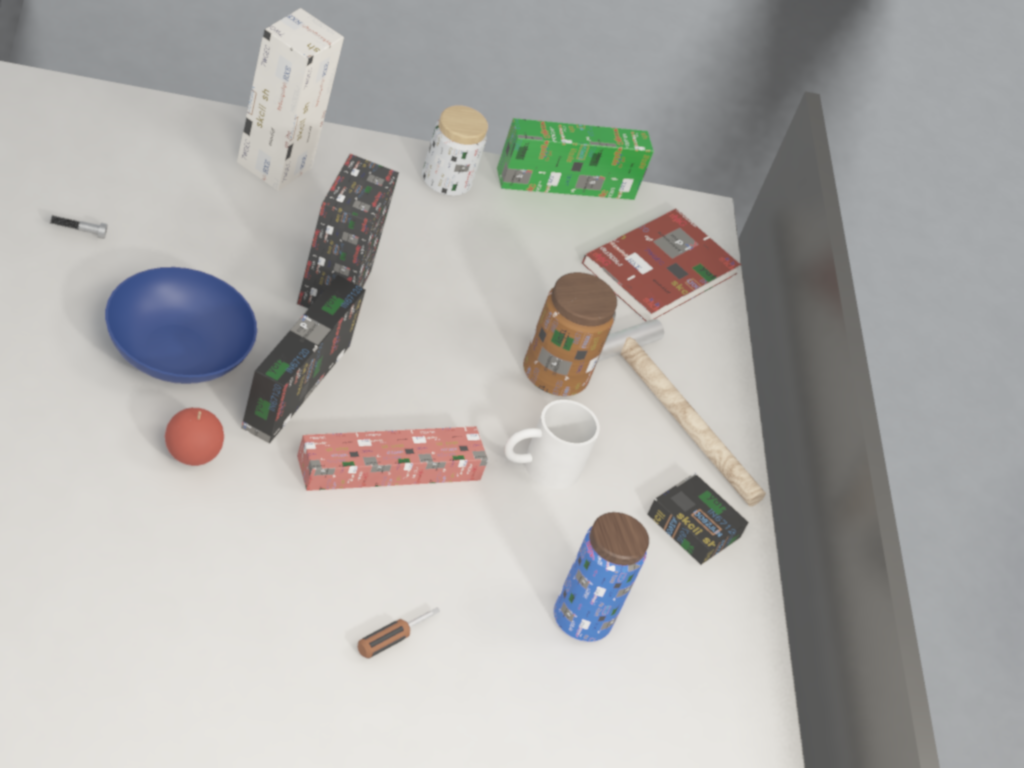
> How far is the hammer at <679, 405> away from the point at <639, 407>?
Approx. 5 centimetres.
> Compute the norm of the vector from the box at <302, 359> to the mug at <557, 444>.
Approx. 29 centimetres.
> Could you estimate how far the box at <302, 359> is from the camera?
Approx. 223 centimetres.
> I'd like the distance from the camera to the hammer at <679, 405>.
Approx. 243 centimetres.
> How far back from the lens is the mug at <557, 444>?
Approx. 228 centimetres.
